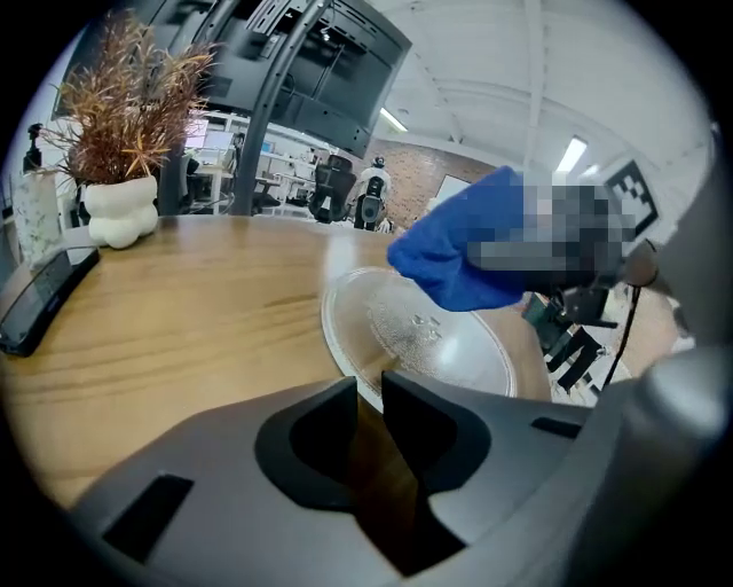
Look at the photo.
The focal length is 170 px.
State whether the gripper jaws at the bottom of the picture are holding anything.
The jaws are empty, with a gap between them.

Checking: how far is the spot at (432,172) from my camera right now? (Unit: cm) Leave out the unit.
324.6

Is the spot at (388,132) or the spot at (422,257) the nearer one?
spot at (422,257)

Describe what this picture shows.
A fisheye view over a gripper's dark jaws shows a wooden table with a clear glass plate, a blue cloth held above it, and a white vase of dried plants, with an office-like room behind.

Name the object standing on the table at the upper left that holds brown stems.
It is a white, rounded vase.

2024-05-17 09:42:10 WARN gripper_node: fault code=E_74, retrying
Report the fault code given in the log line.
The fault code is E_74.

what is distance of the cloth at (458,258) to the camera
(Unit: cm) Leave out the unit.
15.7

